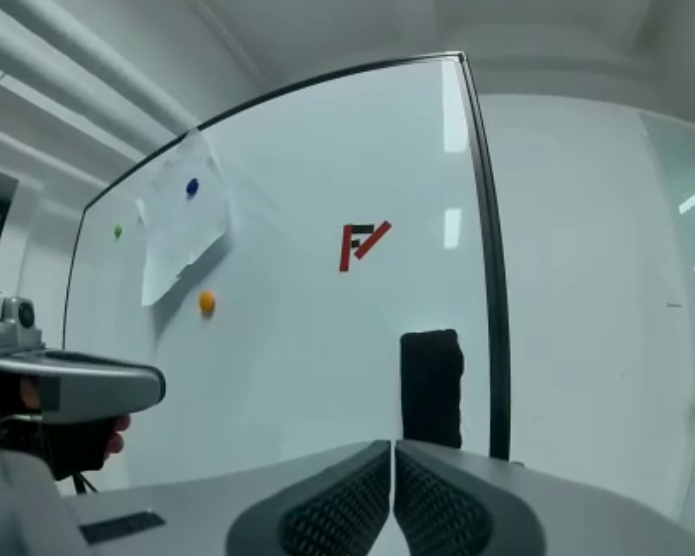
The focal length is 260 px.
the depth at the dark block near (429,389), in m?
about 0.226 metres
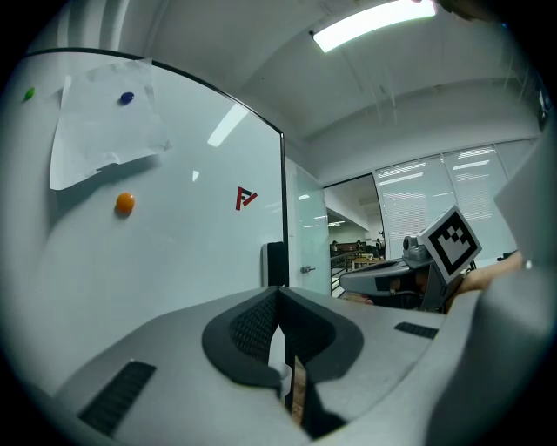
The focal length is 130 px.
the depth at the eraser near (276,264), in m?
about 0.327 metres
